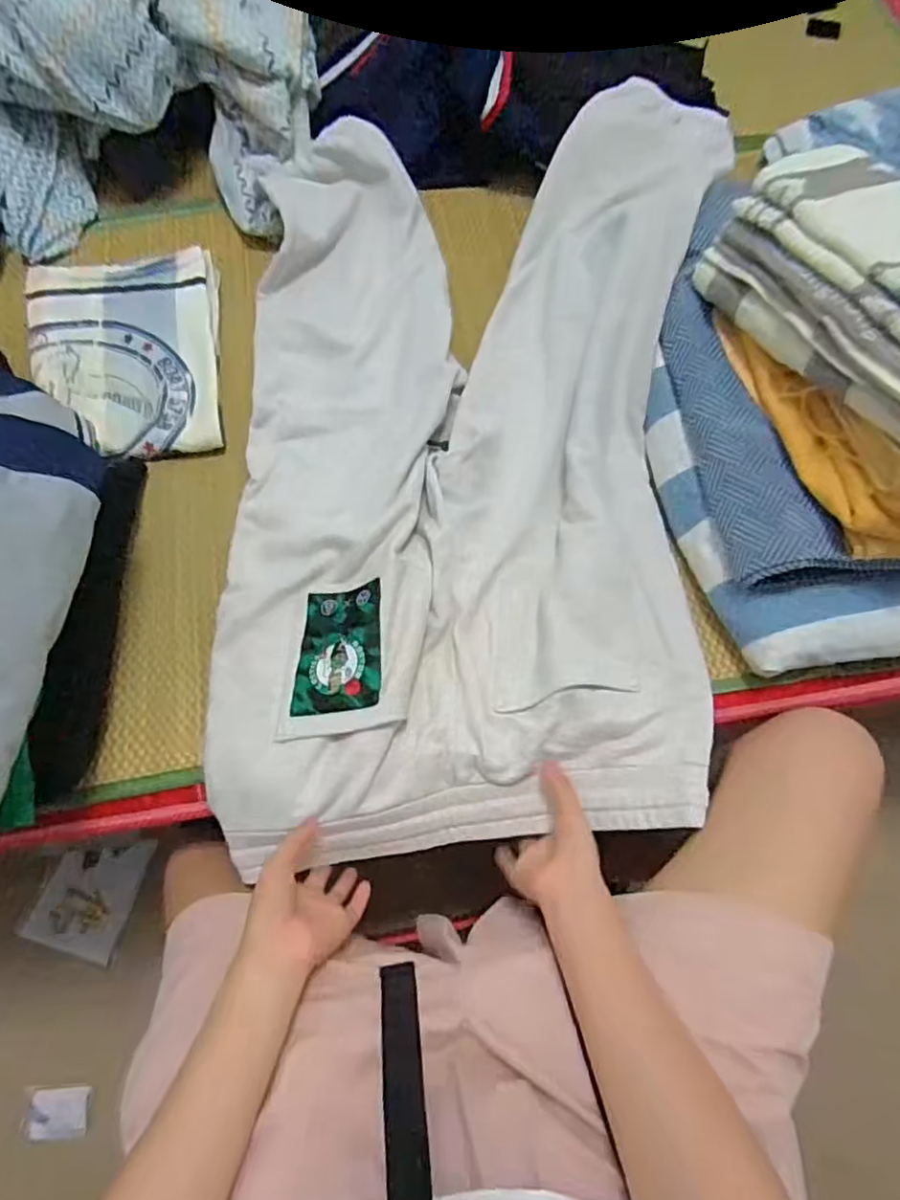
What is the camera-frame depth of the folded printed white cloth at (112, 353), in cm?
70.9
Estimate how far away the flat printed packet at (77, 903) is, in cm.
92.9
